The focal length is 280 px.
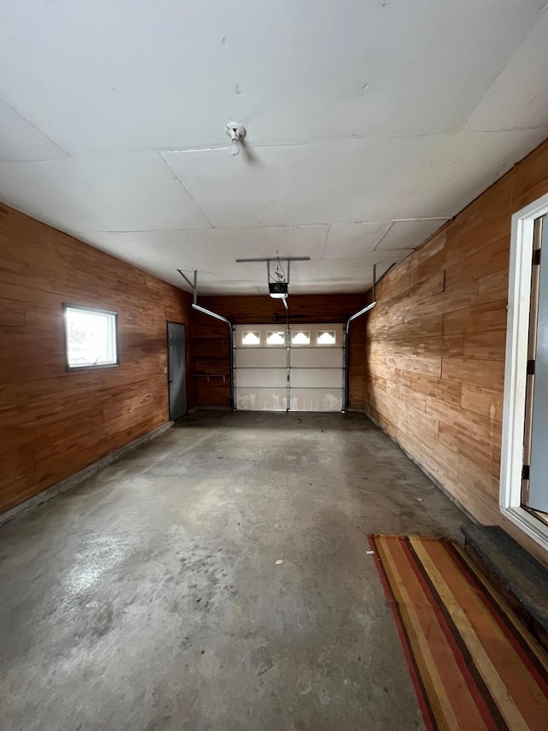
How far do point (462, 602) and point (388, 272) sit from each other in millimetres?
4386

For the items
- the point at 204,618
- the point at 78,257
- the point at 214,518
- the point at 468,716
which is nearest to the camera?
the point at 468,716

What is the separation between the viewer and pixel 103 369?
3.75 meters

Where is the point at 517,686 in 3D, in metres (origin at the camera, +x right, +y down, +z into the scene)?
(1.08, 1.42, 1.23)

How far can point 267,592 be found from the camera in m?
1.74

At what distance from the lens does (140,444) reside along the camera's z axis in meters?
4.59

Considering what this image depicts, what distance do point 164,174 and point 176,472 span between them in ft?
10.4

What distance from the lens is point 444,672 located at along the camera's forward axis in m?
1.29

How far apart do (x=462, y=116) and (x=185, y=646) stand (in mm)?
3192

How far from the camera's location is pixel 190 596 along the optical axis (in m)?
1.72

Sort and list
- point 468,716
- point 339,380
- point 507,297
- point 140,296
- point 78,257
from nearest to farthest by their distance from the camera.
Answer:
point 468,716 < point 507,297 < point 78,257 < point 140,296 < point 339,380

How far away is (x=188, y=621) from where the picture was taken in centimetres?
156

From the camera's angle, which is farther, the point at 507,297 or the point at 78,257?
the point at 78,257

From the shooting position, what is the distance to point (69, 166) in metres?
1.95

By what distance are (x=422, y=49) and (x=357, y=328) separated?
19.2 feet

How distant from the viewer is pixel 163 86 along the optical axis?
1355 mm

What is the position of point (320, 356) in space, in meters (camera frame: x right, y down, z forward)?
(1.17, -0.21, 6.99)

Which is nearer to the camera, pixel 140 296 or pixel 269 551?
pixel 269 551

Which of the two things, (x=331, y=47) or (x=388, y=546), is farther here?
(x=388, y=546)

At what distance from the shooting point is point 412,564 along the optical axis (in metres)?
1.93

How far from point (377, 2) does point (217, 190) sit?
1.49 m

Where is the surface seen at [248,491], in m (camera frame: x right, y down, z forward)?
(-0.27, 1.36, 3.02)

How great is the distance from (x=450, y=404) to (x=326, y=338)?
4383mm
